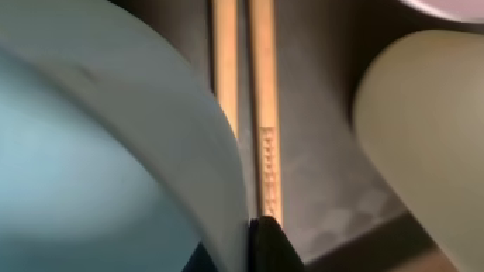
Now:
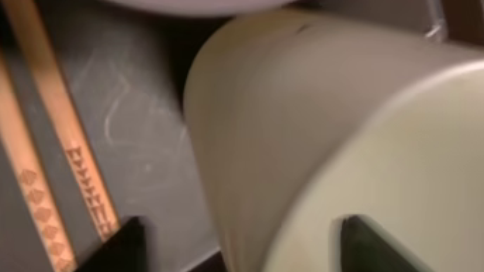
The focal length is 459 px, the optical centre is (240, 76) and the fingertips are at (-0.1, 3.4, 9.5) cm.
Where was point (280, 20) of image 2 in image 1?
[468, 36]
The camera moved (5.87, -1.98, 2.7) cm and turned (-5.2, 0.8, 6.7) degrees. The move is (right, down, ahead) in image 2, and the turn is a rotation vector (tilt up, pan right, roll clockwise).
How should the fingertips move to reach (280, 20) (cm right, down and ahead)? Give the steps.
Match in image 1: (468, 36)
Lens distortion: small
With the camera's turn undone = (468, 36) rotated by (5.2, -0.8, -6.7) degrees = (455, -32)
Shift in x = 455 - 280 = 175 px
Pixels from centre = 455 - 240 = 215 px
Depth = (focal length * move right - pixels from centre * move ahead) / shift = (459 * 5.87 - 215 * 2.7) / 175 = (2694.33 - 580.5) / 175 = 2113.83 / 175 = 12.1 cm
Right of the camera = (x - centre x) * depth / focal length = (280 - 240) * 12.1 / 459 = 1.1 cm
Down from the camera = (y - centre y) * depth / focal length = (20 - 76) * 12.1 / 459 = -1.5 cm
From the fingertips = (right, down, depth) - fingertips = (1.1, -1.5, 12.1) - (-0.1, 3.4, 9.5) = (1.2, -4.9, 2.6) cm
Would closing now pinch that exact spot? no
